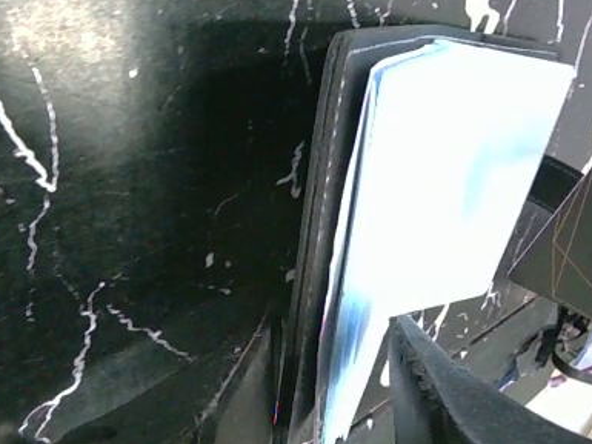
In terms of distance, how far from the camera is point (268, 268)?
0.169 m

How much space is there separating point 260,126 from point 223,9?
2.9cm

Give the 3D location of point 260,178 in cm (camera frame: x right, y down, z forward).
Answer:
(-0.9, -1.1, 15.2)

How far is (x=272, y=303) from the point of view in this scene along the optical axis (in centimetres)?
17.8

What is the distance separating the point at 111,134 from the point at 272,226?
5.6cm

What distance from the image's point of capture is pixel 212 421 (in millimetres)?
80

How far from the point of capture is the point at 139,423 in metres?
0.078

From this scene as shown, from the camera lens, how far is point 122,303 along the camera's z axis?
0.139 meters

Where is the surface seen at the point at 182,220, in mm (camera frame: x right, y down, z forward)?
(-26, 0, 141)

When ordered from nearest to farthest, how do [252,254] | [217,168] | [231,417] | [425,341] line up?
[231,417] < [425,341] < [217,168] < [252,254]

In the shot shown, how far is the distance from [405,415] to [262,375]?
3.0cm

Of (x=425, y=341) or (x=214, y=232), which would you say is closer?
(x=425, y=341)

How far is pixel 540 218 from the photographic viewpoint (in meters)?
0.294

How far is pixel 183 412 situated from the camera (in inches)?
3.28

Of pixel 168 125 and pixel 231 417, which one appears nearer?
pixel 231 417

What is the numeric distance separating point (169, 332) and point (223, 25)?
7.6cm

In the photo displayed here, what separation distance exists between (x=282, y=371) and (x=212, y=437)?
6.8 centimetres

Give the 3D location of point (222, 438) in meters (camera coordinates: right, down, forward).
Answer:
(-0.010, 0.030, 0.084)

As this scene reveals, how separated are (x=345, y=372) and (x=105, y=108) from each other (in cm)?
8.4

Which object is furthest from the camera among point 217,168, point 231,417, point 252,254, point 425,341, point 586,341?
point 586,341

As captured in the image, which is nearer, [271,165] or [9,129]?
[9,129]

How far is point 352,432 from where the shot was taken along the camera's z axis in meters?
0.266

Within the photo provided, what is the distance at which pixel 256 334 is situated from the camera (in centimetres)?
12.4
